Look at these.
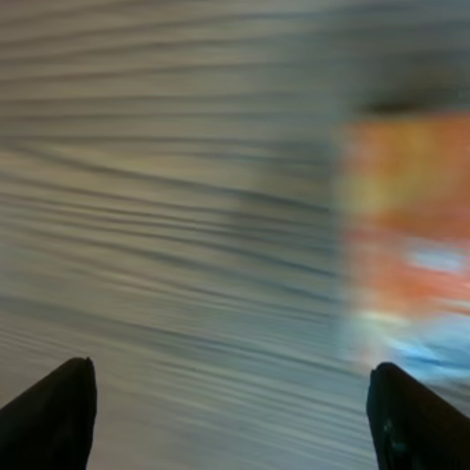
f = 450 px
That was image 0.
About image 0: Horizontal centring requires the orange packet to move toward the left.
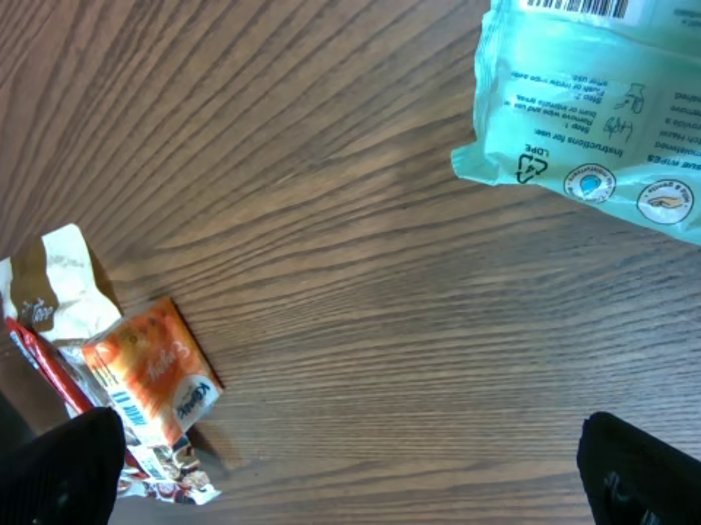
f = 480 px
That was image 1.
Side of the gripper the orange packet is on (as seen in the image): left
